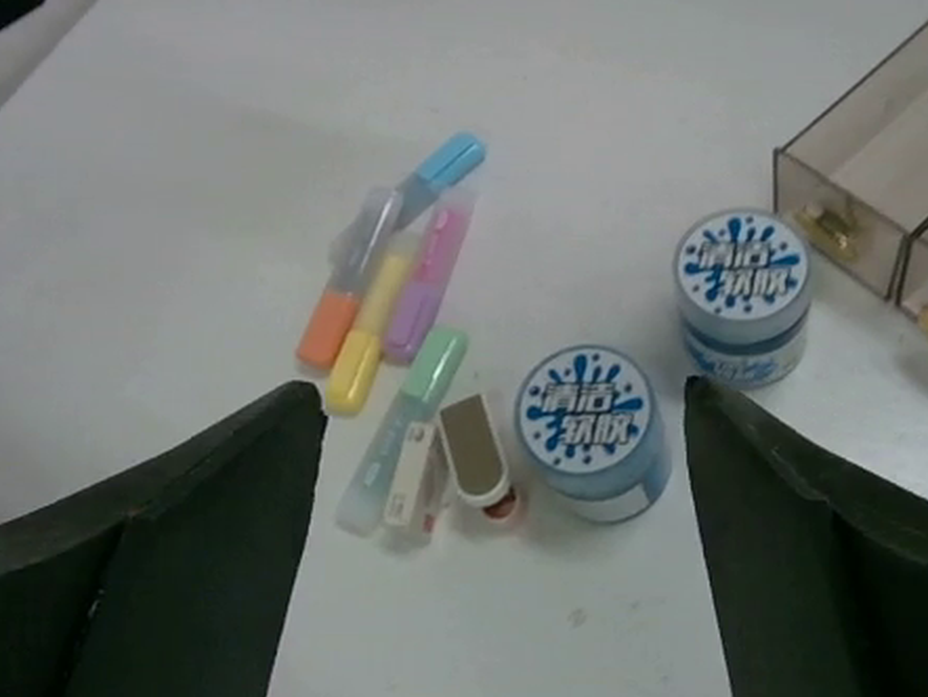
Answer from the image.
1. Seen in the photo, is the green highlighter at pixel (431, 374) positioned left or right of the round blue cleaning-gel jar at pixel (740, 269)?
left
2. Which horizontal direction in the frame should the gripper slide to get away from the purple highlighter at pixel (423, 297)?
right
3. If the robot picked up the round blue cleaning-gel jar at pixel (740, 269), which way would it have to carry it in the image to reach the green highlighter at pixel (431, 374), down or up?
down
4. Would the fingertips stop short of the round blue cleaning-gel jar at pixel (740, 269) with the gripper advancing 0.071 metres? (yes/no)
yes
